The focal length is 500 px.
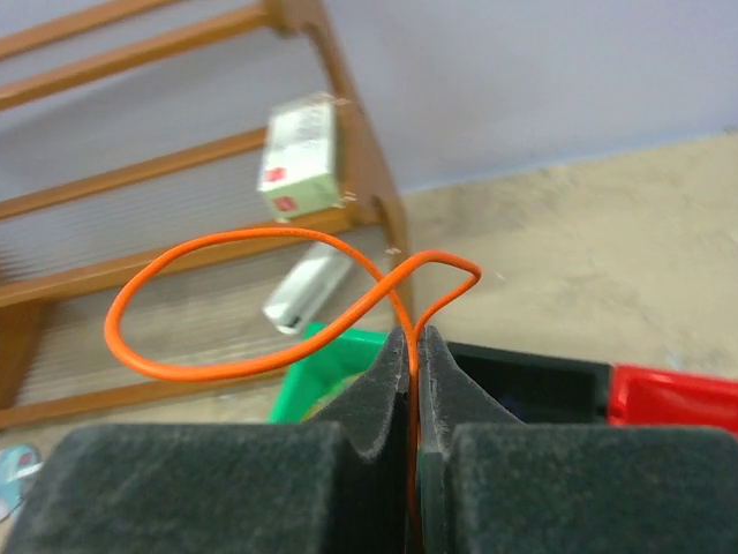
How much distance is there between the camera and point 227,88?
0.490 metres

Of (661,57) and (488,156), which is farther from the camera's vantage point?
(488,156)

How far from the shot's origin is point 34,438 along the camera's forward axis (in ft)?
1.874

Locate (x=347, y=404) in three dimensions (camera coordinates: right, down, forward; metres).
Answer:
(-0.004, 0.022, 0.088)

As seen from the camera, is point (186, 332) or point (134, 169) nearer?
point (134, 169)

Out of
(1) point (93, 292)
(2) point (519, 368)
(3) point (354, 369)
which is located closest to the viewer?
(2) point (519, 368)

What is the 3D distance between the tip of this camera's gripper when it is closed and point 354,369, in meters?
0.304

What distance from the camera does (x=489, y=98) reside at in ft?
1.657

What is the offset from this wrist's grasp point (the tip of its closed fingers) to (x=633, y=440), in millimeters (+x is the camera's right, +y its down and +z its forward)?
(4, -7, -118)

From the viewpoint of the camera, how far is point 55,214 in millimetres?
547

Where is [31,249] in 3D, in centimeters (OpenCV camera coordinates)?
(-36.4, -2.9, 58.0)

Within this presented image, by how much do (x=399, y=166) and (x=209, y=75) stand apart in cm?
21.8

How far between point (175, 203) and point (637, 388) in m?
0.464

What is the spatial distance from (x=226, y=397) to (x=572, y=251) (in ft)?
1.231

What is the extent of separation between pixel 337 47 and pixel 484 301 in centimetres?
25.9

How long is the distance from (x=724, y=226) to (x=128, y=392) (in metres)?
0.607

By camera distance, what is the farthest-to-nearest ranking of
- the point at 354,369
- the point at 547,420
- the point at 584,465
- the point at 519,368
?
the point at 354,369 > the point at 547,420 > the point at 519,368 > the point at 584,465

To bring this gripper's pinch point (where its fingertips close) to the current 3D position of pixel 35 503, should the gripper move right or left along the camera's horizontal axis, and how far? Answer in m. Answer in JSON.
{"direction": "left", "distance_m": 0.035}

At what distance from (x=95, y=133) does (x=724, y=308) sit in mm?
643

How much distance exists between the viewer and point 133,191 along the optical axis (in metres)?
0.528

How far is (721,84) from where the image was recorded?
46.8 centimetres

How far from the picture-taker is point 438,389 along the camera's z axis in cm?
9.3

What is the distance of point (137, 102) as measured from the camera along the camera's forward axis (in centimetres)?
52.6

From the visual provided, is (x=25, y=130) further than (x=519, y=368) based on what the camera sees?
Yes

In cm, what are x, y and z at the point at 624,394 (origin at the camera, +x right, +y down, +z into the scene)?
(16.5, 7.6, 30.7)

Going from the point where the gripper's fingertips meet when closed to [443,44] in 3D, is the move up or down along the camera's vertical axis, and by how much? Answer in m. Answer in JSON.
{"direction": "up", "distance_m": 0.234}

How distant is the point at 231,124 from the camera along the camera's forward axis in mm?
520
